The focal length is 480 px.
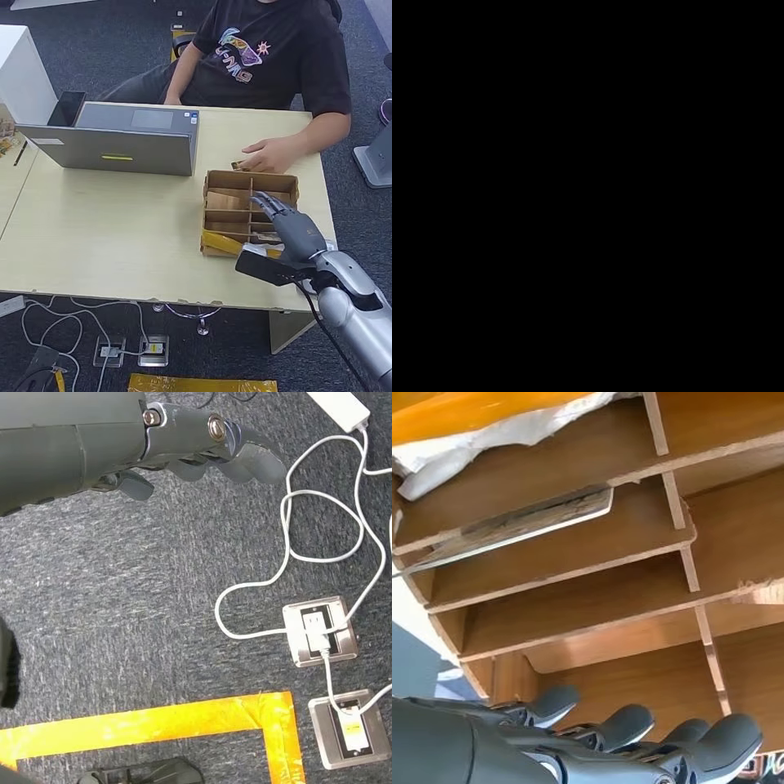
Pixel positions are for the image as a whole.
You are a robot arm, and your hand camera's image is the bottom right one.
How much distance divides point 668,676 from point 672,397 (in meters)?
0.138

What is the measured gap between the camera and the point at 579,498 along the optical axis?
0.528ft

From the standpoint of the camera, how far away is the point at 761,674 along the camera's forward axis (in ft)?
0.752

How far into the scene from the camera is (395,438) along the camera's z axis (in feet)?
0.535

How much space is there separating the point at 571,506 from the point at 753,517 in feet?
0.246

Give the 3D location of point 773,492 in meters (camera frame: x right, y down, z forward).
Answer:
(0.074, -0.037, 0.189)

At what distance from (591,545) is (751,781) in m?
0.619

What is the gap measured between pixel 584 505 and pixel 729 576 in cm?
6.2

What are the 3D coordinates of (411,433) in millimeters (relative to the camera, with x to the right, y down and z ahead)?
(-57, -50, 162)

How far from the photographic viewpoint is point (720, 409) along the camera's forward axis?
0.501 feet

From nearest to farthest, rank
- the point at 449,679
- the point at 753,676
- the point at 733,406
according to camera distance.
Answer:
the point at 733,406 → the point at 753,676 → the point at 449,679

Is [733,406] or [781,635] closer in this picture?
[733,406]

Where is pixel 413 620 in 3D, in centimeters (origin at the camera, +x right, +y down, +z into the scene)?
(-12.1, 2.3, 34.2)

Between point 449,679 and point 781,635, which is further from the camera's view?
point 449,679

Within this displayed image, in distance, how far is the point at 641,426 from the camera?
0.160 m

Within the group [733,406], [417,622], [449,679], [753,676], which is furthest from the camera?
[449,679]

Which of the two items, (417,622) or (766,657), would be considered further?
(417,622)

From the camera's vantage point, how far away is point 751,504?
7.47 inches

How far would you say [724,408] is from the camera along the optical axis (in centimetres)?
15.3

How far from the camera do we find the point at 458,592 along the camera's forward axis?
18.7cm

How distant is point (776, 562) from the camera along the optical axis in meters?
0.172

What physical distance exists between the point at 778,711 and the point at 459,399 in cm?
18.4
